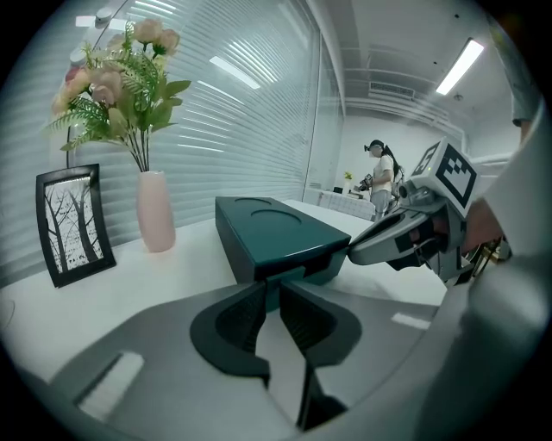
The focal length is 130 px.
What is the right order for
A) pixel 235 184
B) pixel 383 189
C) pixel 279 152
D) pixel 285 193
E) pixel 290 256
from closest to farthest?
pixel 290 256 → pixel 235 184 → pixel 279 152 → pixel 285 193 → pixel 383 189

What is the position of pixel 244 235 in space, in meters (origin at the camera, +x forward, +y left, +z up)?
(0.137, 0.029, -0.020)

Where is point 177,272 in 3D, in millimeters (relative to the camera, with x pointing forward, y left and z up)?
(149, 130, -77)

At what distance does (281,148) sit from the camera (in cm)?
58.0

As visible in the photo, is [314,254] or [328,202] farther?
[328,202]

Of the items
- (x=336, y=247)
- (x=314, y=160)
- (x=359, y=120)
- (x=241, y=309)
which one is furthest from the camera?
(x=359, y=120)

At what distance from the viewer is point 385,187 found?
1.32 m

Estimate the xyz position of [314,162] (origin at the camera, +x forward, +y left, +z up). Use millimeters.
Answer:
(1034, -371, 471)

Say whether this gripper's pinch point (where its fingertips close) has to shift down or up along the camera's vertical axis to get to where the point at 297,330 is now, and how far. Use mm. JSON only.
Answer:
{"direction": "down", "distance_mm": 36}

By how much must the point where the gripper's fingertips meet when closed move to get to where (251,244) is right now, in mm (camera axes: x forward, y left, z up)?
(13, 27, 27)

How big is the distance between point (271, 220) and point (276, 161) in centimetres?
46.9

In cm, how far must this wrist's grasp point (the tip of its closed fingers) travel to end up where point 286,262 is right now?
1.5

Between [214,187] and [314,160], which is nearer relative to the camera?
[214,187]

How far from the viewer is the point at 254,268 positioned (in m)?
0.10

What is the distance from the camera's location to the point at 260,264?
0.10 m

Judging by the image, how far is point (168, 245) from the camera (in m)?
0.18

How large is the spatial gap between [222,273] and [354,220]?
60.0 cm

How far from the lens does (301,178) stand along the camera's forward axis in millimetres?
873

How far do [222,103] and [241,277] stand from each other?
41.5 cm

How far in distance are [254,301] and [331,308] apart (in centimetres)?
5.7

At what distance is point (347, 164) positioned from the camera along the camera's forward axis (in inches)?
100.80

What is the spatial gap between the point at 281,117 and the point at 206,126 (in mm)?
383

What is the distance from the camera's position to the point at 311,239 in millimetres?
150

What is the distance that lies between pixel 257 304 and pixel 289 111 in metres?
0.74

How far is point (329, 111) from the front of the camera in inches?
44.80

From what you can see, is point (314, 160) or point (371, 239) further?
point (314, 160)

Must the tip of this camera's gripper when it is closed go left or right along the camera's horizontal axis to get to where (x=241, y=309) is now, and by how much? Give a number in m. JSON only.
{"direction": "left", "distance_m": 0.027}
